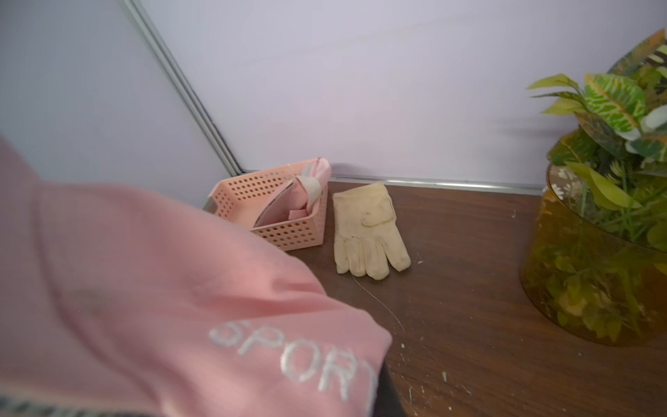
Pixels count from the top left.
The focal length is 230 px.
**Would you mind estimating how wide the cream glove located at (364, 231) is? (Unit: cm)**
13.0cm

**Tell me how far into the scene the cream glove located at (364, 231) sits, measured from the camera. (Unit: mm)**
481mm

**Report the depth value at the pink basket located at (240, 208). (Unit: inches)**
25.9in

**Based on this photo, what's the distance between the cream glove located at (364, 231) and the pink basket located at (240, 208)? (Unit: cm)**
38.3cm

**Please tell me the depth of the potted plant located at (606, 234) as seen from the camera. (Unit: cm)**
21.1cm

